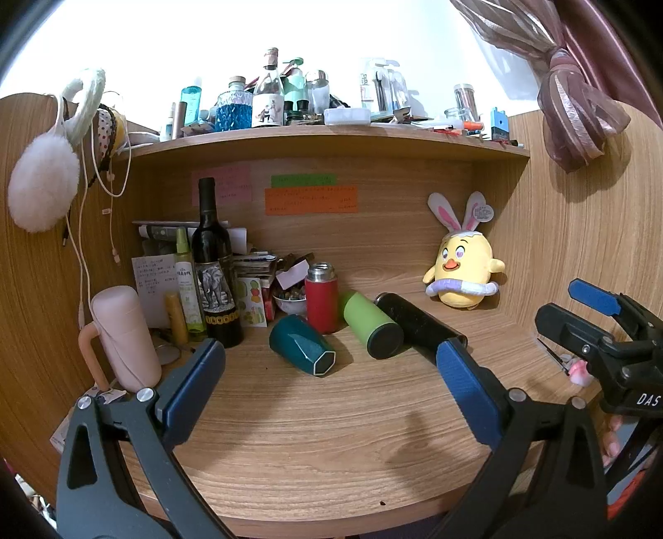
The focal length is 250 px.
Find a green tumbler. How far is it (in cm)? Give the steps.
Pixel: (373, 330)
Endpoints: (357, 338), (382, 311)
Size in the image = √((382 - 357)² + (338 - 311)²) = 37 px
Physical size ≈ 6.1 cm
Depth = focal length × physical size / size in the image = 250 × 6.1 / 37 = 41.2 cm
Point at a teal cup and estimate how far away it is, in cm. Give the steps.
Pixel: (301, 345)
Endpoints: (275, 323), (331, 369)
Size in the image = √((331 - 275)² + (369 - 323)²) = 72 px
Physical size ≈ 10.9 cm
Depth = focal length × physical size / size in the image = 250 × 10.9 / 72 = 37.8 cm
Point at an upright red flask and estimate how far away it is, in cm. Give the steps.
Pixel: (321, 297)
Endpoints: (305, 299), (338, 297)
Size in the image = √((338 - 305)² + (299 - 297)²) = 33 px
Physical size ≈ 5.9 cm
Depth = focal length × physical size / size in the image = 250 × 5.9 / 33 = 44.7 cm
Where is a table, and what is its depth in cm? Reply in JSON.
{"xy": [332, 448], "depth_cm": 22.9}
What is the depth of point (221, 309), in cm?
39.7
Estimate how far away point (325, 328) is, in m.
0.469
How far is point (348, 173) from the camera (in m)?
0.550
